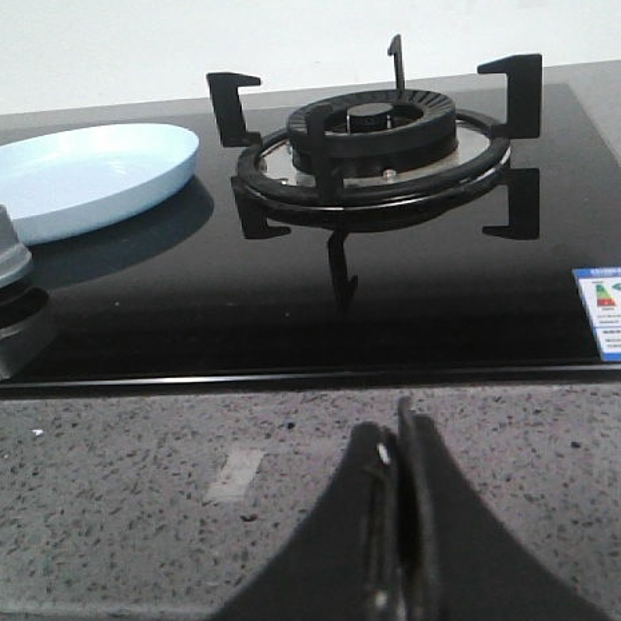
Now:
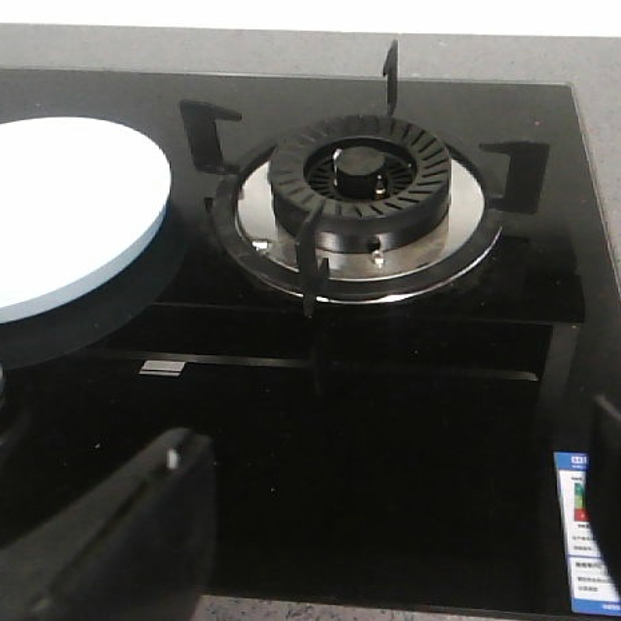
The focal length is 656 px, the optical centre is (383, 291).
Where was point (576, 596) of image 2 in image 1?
[605, 351]
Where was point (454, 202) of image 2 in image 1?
[462, 143]
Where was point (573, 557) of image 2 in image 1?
[600, 328]
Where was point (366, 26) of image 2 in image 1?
[379, 76]
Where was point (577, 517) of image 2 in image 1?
[601, 304]
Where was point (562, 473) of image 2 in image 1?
[582, 280]
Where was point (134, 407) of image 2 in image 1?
[155, 282]
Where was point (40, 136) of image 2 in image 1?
[85, 135]
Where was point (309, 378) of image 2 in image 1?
[324, 252]
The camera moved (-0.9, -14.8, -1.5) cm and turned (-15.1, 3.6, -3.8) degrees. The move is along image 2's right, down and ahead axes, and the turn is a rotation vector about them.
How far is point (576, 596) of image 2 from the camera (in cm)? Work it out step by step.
Match in image 1: (605, 351)
Lens distortion: small
Corrected for the turn = (605, 351) rotated by (15.1, -3.6, 3.8) degrees = (563, 191)
Disparity in y = 191 - 596 = -405 px
Pixels from centre = 191 - 291 = -100 px
Depth = (focal length * move down - pixels from centre * move ahead) / disparity = (656 * (-14.8) - (-100) * (-1.5)) / (-405) = (-9708.8 - 150) / (-405) = -9858.8 / (-405) = 24.3 cm
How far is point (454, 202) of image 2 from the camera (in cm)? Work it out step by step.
Match in image 1: (462, 143)
Lens distortion: small
Corrected for the turn = (462, 143) rotated by (15.1, -3.6, 3.8) degrees = (443, -48)
Disparity in y = -48 - 202 = -250 px
Pixels from centre = -48 - 291 = -339 px
Depth = (focal length * move down - pixels from centre * move ahead) / disparity = (656 * (-14.8) - (-339) * (-1.5)) / (-250) = (-9708.8 - 508.5) / (-250) = -10217.3 / (-250) = 40.9 cm
